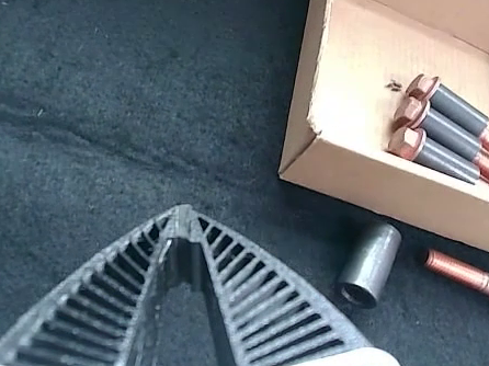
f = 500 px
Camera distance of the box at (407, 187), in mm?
206mm.

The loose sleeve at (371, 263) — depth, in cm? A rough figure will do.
20cm.

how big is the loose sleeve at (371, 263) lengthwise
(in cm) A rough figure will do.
4cm.

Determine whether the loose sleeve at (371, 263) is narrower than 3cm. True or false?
True.

